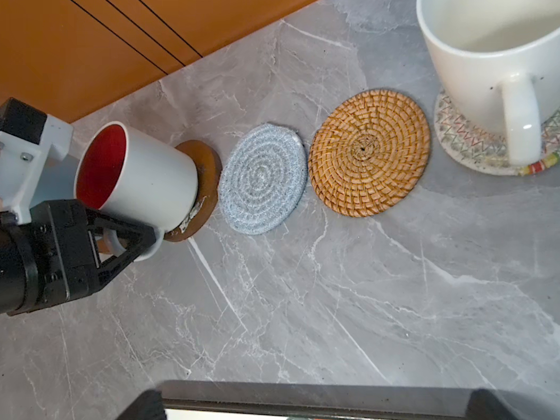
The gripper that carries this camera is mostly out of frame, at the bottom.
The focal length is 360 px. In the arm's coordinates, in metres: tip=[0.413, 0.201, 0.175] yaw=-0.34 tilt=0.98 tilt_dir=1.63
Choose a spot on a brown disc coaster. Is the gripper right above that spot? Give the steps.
Brown disc coaster: pixel (208, 183)
Spot straight below the gripper: (445, 383)
Gap right in the image: about -0.212 m
Gap up in the image: about 0.173 m
Image right, in the arm's axes = (cos(yaw), sin(yaw)) = (cos(-0.34), sin(-0.34)) = (0.943, -0.333)
Image up, in the arm's axes = (-sin(yaw), cos(yaw)) = (0.333, 0.943)
Move = gap right * image right + gap up * image up = -0.212 * (0.943, -0.333) + 0.173 * (0.333, 0.943) = (-0.142, 0.234) m
New position = tip + move = (0.413, 0.201) + (-0.142, 0.234) = (0.271, 0.435) m
Length of the move = sqrt((-0.142)^2 + 0.234^2) = 0.274 m
Lined up (within 0.02 m)? 0.274 >= 0.02, so no
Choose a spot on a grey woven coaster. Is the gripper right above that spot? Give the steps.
Grey woven coaster: pixel (261, 178)
Spot straight below the gripper: (445, 383)
Gap right in the image: about -0.148 m
Gap up in the image: about 0.166 m
Image right, in the arm's axes = (cos(yaw), sin(yaw)) = (cos(-0.34), sin(-0.34)) = (0.943, -0.333)
Image up, in the arm's axes = (-sin(yaw), cos(yaw)) = (0.333, 0.943)
Move = gap right * image right + gap up * image up = -0.148 * (0.943, -0.333) + 0.166 * (0.333, 0.943) = (-0.084, 0.206) m
New position = tip + move = (0.413, 0.201) + (-0.084, 0.206) = (0.329, 0.407) m
Length of the move = sqrt((-0.084)^2 + 0.206^2) = 0.222 m
Lined up (within 0.02 m)? 0.222 >= 0.02, so no
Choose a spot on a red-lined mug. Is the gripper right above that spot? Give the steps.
Red-lined mug: pixel (144, 183)
Spot straight below the gripper: (445, 383)
Gap right in the image: about -0.224 m
Gap up in the image: about 0.151 m
Image right, in the arm's axes = (cos(yaw), sin(yaw)) = (cos(-0.34), sin(-0.34)) = (0.943, -0.333)
Image up, in the arm's axes = (-sin(yaw), cos(yaw)) = (0.333, 0.943)
Move = gap right * image right + gap up * image up = -0.224 * (0.943, -0.333) + 0.151 * (0.333, 0.943) = (-0.161, 0.217) m
New position = tip + move = (0.413, 0.201) + (-0.161, 0.217) = (0.252, 0.418) m
Length of the move = sqrt((-0.161)^2 + 0.217^2) = 0.270 m
Lined up (within 0.02 m)? 0.270 >= 0.02, so no
